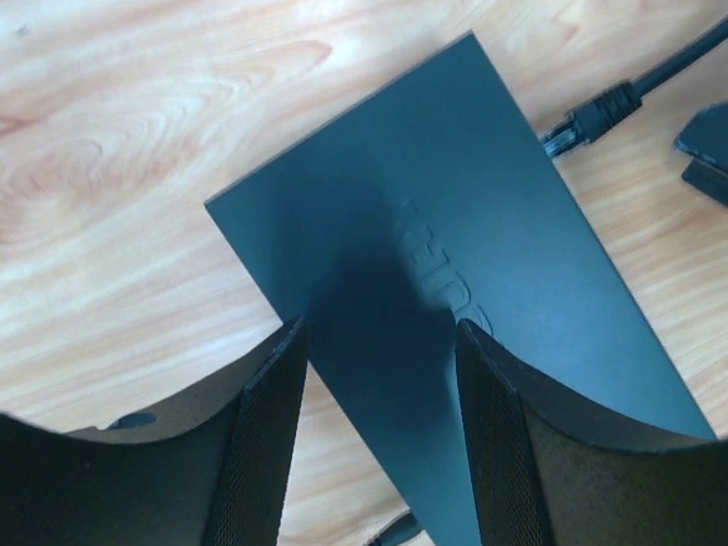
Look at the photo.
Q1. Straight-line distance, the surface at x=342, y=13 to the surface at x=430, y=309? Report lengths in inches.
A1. Just about 4.3 in.

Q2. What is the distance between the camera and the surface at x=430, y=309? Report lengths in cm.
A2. I'd say 15.5 cm.

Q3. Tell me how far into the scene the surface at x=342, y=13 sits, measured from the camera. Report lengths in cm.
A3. Close to 17.1 cm.

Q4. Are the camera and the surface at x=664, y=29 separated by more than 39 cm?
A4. No

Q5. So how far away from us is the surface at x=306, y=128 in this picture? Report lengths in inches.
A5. I'd say 6.9 in.

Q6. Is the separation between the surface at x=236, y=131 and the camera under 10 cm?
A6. No

